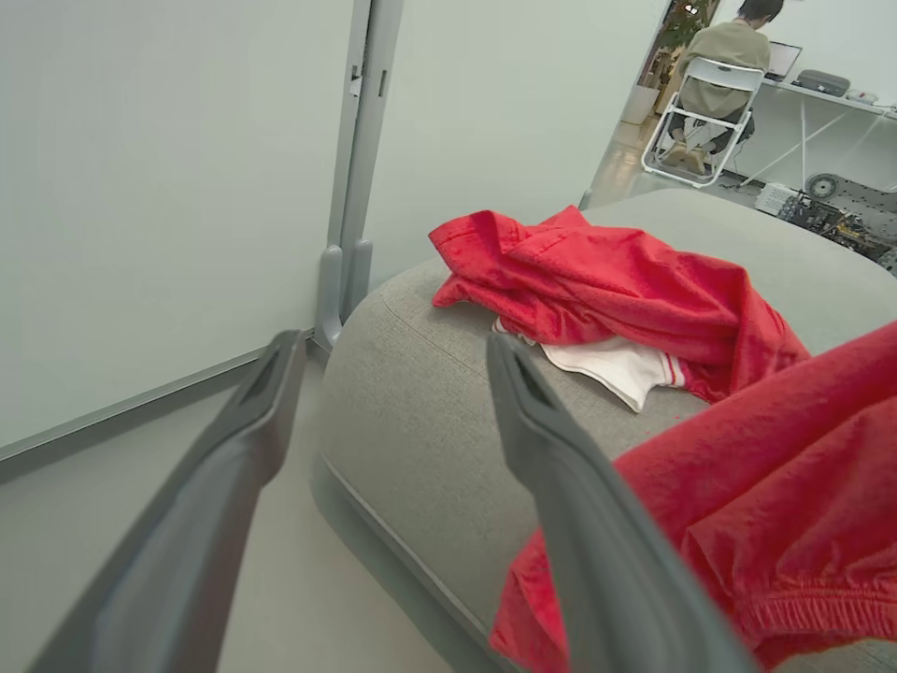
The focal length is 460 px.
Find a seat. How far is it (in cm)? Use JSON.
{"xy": [739, 78], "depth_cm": 252.2}
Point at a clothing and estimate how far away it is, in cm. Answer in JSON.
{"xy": [727, 43], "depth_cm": 250.4}
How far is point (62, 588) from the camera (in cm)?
46.9
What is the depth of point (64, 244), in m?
0.456
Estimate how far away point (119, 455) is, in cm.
61.3
